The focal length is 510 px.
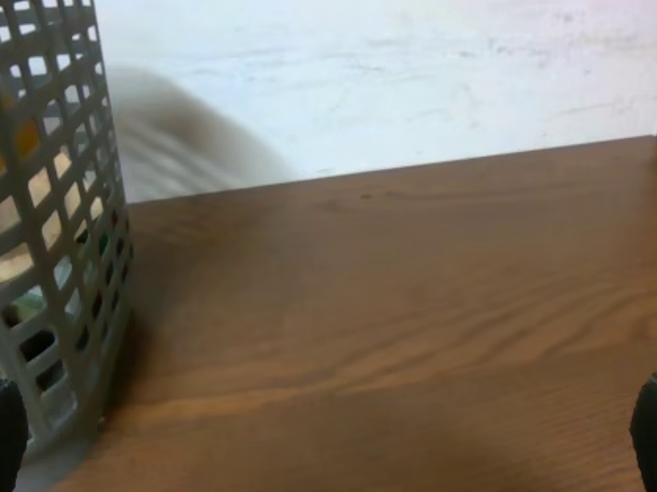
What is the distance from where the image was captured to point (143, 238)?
0.53m

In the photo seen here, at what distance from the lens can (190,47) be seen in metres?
0.55

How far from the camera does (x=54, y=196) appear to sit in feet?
0.82

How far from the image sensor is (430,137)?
2.100ft

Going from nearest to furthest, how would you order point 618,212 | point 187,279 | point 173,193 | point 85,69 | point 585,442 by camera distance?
point 585,442, point 85,69, point 187,279, point 618,212, point 173,193

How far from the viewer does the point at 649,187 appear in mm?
550

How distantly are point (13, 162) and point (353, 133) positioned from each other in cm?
45.7

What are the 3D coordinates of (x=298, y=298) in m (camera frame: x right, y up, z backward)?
(-0.025, -0.043, -0.422)

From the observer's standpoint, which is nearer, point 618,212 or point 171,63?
point 618,212

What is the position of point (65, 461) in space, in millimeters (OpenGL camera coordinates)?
(-148, -121, -287)

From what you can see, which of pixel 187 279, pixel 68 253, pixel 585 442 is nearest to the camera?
pixel 68 253

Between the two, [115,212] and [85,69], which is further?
[115,212]

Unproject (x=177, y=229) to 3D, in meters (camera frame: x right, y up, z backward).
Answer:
(-0.161, 0.018, -0.545)

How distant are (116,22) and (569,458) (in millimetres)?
555

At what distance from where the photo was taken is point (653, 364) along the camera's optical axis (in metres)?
0.33

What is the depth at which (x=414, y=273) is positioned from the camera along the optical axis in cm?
44.2

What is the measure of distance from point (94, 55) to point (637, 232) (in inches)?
18.82

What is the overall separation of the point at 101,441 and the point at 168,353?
7.9 centimetres

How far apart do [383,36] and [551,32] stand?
0.685 feet

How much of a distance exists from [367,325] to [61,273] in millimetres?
214

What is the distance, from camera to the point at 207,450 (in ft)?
0.98

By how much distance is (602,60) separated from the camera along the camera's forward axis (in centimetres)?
63.0

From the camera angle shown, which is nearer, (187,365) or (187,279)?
(187,365)
